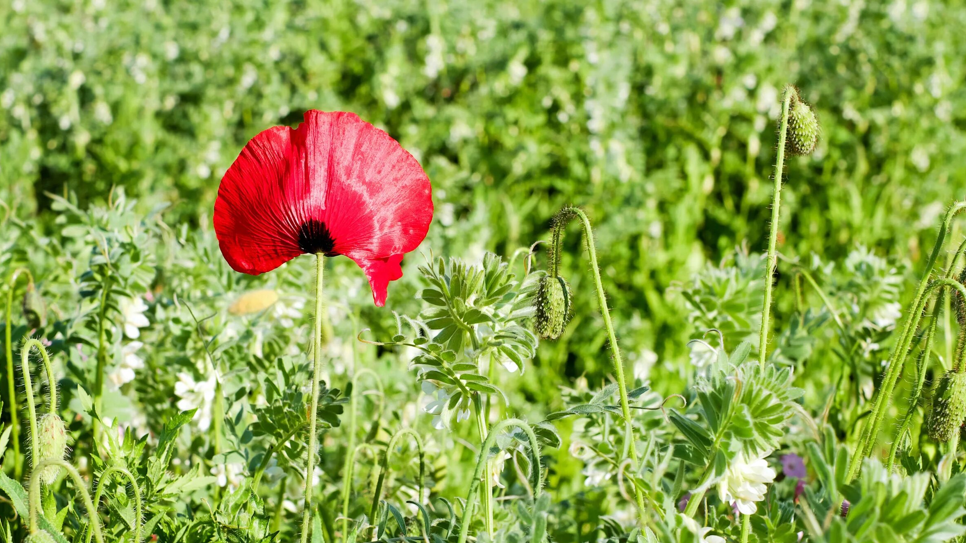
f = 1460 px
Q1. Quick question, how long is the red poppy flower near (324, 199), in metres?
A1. 0.079 metres

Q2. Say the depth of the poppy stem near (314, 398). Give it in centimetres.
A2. 53.9 centimetres

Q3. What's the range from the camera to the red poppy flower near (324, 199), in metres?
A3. 0.542 metres

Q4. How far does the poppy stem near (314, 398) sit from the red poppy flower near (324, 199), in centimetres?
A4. 7.4 centimetres

